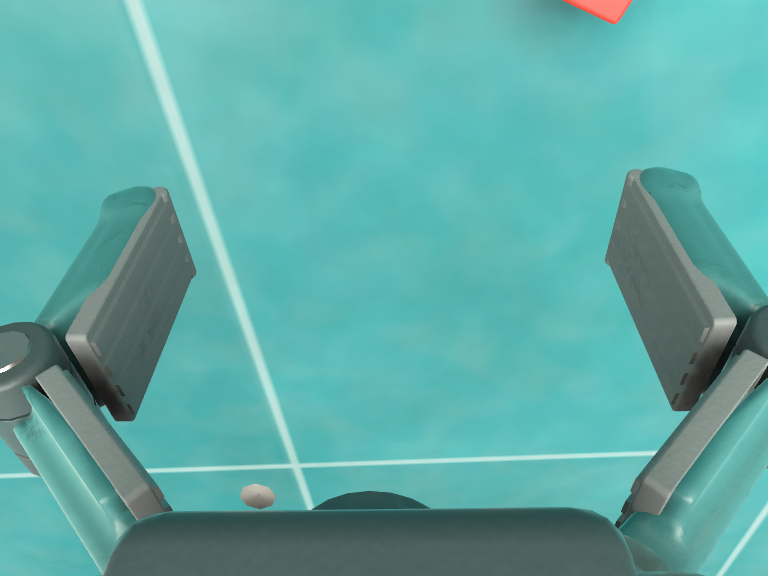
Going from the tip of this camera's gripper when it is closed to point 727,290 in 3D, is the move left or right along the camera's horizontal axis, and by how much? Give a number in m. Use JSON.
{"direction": "right", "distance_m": 0.053}

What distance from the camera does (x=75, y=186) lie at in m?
0.307

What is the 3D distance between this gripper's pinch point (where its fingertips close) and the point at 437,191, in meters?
0.176

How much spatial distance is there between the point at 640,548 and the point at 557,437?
410mm

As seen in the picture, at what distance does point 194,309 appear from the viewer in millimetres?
367

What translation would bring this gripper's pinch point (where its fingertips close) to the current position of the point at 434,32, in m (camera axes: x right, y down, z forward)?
(0.019, -0.092, 0.117)

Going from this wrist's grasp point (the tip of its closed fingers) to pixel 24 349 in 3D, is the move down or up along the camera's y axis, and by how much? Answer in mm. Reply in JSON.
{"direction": "down", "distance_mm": 25}

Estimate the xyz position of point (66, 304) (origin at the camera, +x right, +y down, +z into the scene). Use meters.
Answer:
(-0.054, 0.003, 0.102)

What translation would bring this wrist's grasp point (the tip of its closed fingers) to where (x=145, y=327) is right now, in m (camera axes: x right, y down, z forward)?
(-0.049, 0.023, -0.018)

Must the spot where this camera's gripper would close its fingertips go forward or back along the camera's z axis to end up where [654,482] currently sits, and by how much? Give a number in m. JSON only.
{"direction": "back", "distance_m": 0.061}

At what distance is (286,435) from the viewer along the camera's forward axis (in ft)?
1.503

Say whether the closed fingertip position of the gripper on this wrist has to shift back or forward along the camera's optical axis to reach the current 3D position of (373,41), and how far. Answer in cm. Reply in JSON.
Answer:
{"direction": "forward", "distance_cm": 12.0}

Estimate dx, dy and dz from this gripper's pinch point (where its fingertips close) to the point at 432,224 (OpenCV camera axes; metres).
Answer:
(0.023, -0.019, 0.185)

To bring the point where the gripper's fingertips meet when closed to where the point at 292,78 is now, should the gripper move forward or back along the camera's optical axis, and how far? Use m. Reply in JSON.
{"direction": "forward", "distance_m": 0.131}

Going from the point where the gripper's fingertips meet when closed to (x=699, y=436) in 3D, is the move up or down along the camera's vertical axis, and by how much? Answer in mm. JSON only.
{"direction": "down", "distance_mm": 34}

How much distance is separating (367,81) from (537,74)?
7.5cm

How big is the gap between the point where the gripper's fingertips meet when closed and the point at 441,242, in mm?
196

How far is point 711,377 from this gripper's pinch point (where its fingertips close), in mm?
70

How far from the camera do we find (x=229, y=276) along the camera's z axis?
0.348 m

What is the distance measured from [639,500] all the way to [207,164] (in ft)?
0.872
